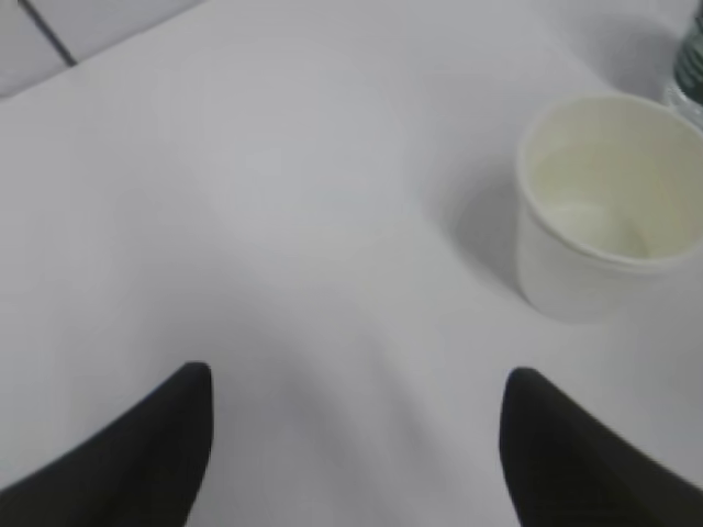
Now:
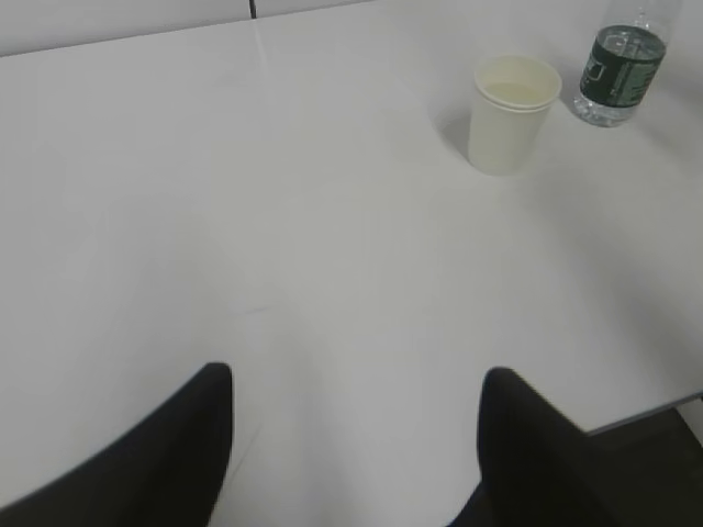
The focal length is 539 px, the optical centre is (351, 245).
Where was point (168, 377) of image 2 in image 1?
out of view
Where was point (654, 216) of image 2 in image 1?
out of view
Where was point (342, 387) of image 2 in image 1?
out of view
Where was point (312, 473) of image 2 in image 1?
out of view
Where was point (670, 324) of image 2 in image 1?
out of view
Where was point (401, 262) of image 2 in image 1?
out of view
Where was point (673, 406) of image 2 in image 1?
out of view
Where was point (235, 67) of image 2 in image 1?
[92, 192]
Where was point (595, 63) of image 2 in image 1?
out of view
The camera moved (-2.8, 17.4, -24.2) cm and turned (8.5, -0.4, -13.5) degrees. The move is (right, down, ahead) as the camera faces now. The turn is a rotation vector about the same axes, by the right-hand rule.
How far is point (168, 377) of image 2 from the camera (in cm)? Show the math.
Match in image 1: out of view, so can't triangulate
Estimated depth ≈ 36.2 cm
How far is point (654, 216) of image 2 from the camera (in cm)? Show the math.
Match in image 1: out of view, so can't triangulate
Estimated depth ≈ 45.6 cm
